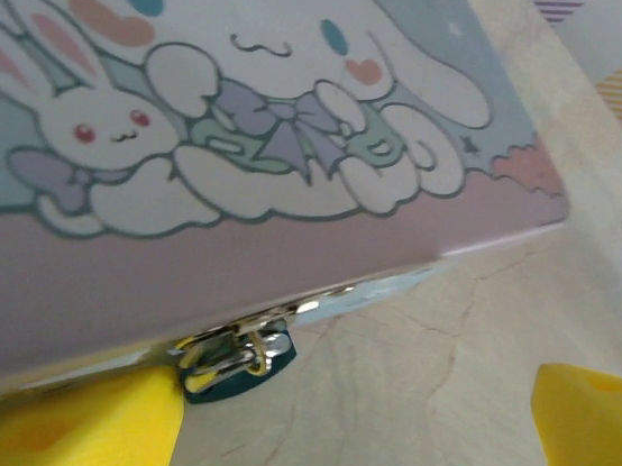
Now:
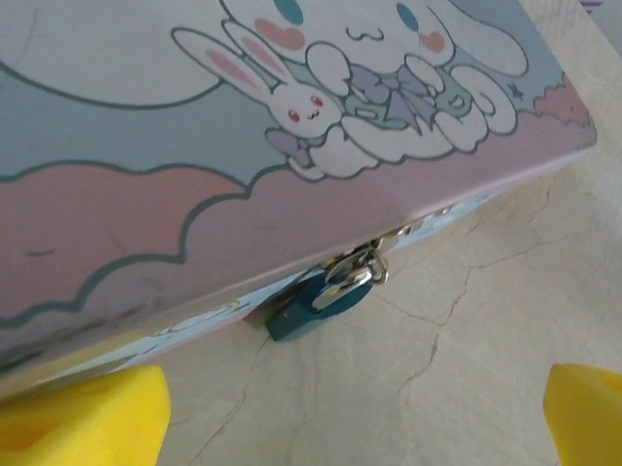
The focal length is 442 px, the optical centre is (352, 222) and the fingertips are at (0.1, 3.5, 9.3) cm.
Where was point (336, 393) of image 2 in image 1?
[372, 409]
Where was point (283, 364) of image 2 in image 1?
[324, 383]
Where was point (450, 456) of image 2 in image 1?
[474, 461]
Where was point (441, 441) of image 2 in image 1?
[465, 448]
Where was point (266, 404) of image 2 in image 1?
[313, 425]
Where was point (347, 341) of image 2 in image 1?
[377, 357]
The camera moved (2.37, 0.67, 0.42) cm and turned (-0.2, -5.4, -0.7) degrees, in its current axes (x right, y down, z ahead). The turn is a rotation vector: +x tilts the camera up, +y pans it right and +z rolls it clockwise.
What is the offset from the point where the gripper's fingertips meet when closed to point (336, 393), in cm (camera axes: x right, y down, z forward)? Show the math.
Same point in image 1: (372, 409)
Lens distortion: small
Without the rotation = (372, 409) rotated by (0.2, 5.4, 0.7) degrees = (412, 409)
Disparity in x = 412 - 336 = 76 px
Pixels from centre = 412 - 352 = 60 px
Depth = (focal length × move right - pixels from centre × move ahead) / disparity = (442 × 2.37 - 60 × 0.42) / 76 = (1047.54 - 25.2) / 76 = 1022.34 / 76 = 13.5 cm
Right of the camera = (x - centre x) × depth / focal length = (336 - 352) × 13.5 / 442 = -0.5 cm
Down from the camera = (y - centre y) × depth / focal length = (393 - 222) × 13.5 / 442 = 5.2 cm
From the fingertips = (right, down, depth) - fingertips = (-0.5, 5.2, 13.5) - (0.1, 3.5, 9.3) = (-0.6, 1.7, 4.2) cm
Is that point where the fingertips would close? no
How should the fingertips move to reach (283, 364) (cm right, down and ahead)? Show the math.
Same point in image 1: (324, 383)
Lens distortion: small
Without the rotation = (324, 383) rotated by (0.2, 5.4, 0.7) degrees = (364, 381)
Disparity in x = 364 - 283 = 81 px
Pixels from centre = 364 - 352 = 12 px
Depth = (focal length × move right - pixels from centre × move ahead) / disparity = (442 × 2.37 - 12 × 0.42) / 81 = (1047.54 - 5.04) / 81 = 1042.5 / 81 = 12.9 cm
Right of the camera = (x - centre x) × depth / focal length = (283 - 352) × 12.9 / 442 = -2.0 cm
Down from the camera = (y - centre y) × depth / focal length = (364 - 222) × 12.9 / 442 = 4.1 cm
From the fingertips = (right, down, depth) - fingertips = (-2.0, 4.1, 12.9) - (0.1, 3.5, 9.3) = (-2.1, 0.6, 3.6) cm
Is that point where the fingertips would close? no
